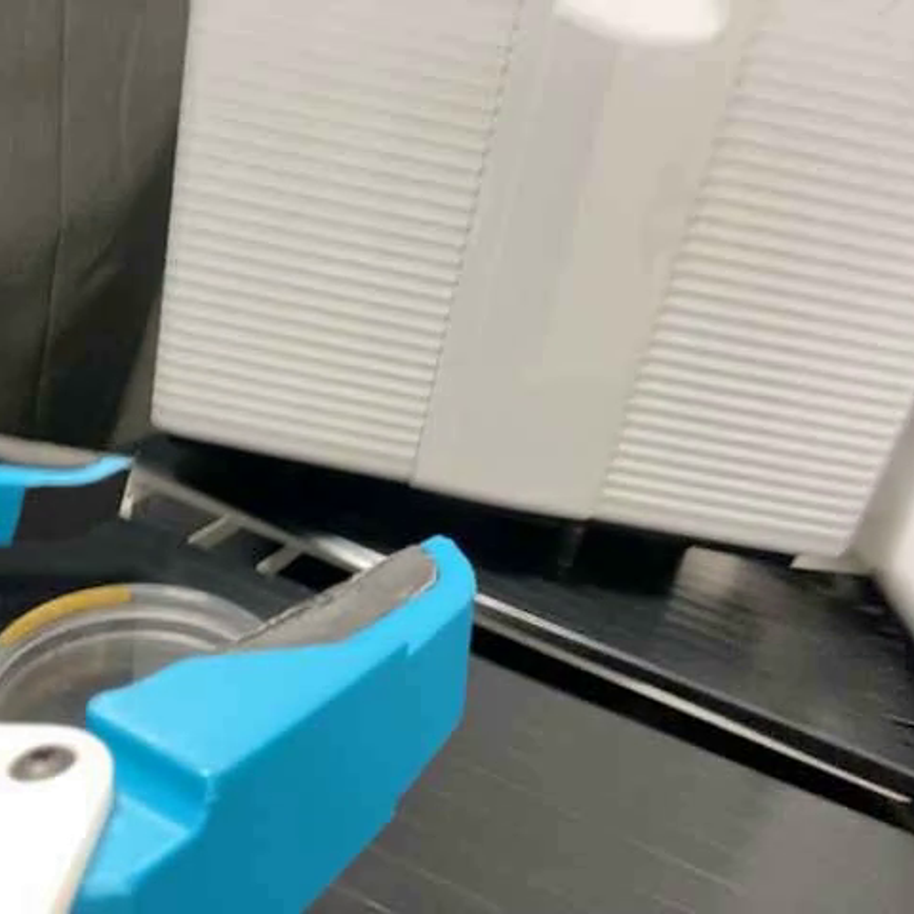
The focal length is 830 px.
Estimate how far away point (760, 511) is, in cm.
41.3
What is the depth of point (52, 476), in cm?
30.5
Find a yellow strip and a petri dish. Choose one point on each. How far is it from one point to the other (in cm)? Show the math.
Yellow strip: at (113, 595), depth ~ 31.6 cm
Petri dish: at (96, 638), depth ~ 30.0 cm
Offset in the image plane ~ 1.3 cm
Depth offset = 31.6 - 30.0 = 1.6 cm
Total distance = sqrt(offset in the image plane**2 + depth offset**2) = sqrt(1.3**2 + 1.6**2) = 2.1 cm
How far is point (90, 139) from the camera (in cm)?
69.6
